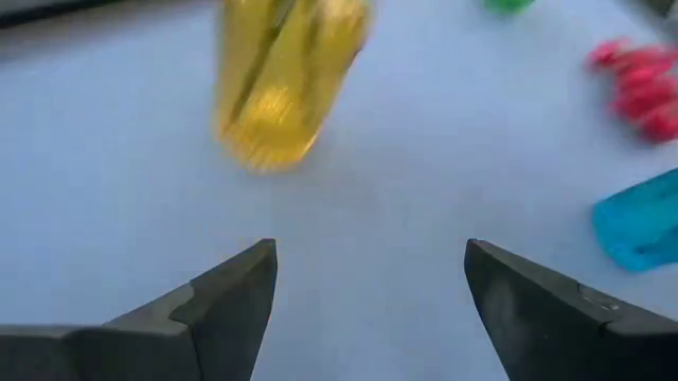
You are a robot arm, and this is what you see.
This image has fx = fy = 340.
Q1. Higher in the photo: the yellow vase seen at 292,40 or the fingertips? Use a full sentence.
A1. The yellow vase seen at 292,40 is higher in the photo.

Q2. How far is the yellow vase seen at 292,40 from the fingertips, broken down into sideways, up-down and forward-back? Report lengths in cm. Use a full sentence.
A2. The move that takes the tool tip to the yellow vase seen at 292,40, in its own frame, is 3.0 cm left, 6.6 cm up and 5.0 cm forward.

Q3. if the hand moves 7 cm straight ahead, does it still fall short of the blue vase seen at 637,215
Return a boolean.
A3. true

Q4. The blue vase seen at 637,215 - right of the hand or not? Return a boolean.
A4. true

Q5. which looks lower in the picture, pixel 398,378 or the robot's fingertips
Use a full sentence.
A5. In the picture, pixel 398,378 appears lower than the robot's fingertips.

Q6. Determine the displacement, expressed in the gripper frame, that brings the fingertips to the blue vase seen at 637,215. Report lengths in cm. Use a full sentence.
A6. The TCP reaches the blue vase seen at 637,215 after a tool-frame translation of 20.6 cm right, 4.5 cm down and 13.3 cm forward.

